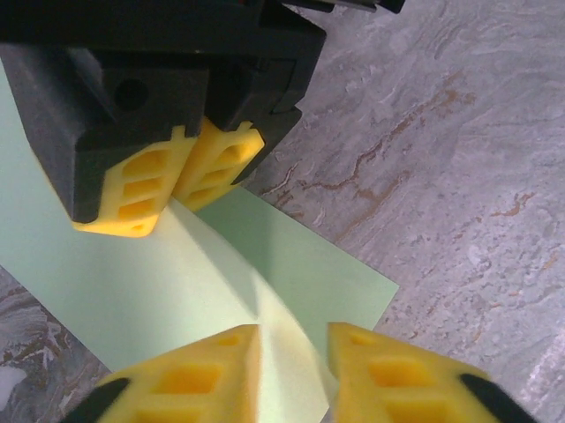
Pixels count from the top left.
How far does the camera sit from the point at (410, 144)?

approximately 5.4 inches

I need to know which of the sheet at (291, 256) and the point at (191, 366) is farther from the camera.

the sheet at (291, 256)

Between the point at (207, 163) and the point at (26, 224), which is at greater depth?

the point at (26, 224)

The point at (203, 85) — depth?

approximately 2.7 inches

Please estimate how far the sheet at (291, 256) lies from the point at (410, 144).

approximately 2.6 inches

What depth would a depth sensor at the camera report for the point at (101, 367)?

approximately 6.1 inches

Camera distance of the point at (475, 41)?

approximately 5.4 inches

